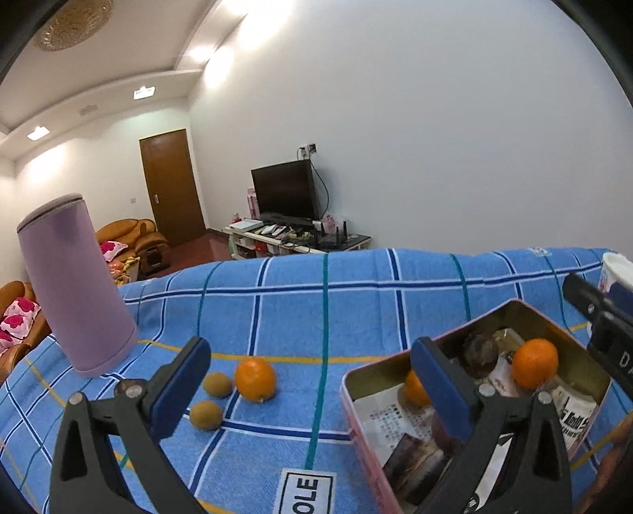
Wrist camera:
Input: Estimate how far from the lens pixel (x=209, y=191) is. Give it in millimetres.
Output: Around 3586mm
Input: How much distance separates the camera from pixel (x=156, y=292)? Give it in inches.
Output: Around 12.6in
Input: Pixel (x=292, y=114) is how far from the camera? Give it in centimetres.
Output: Around 162.0cm
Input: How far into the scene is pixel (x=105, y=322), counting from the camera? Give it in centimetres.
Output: Around 22.6cm
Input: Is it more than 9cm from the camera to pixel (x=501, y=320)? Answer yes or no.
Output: Yes
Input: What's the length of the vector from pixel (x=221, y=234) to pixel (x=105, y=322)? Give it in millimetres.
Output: Around 3783mm
